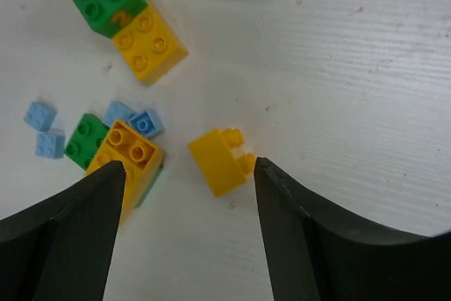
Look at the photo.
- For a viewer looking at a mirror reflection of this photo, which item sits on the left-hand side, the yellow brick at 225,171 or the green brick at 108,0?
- the yellow brick
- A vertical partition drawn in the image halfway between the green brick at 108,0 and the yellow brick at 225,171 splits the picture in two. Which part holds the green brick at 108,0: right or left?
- left
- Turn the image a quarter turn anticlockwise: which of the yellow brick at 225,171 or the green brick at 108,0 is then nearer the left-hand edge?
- the green brick
